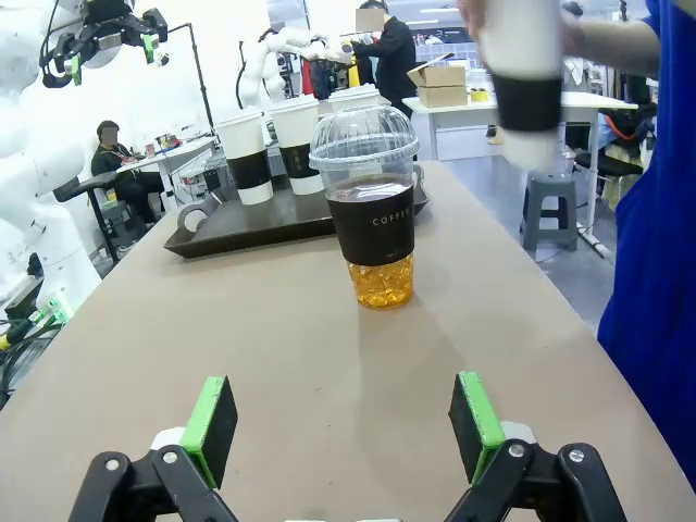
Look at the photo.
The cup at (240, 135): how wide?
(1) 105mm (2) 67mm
2

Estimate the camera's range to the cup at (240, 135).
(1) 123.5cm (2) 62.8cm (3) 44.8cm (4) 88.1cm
2

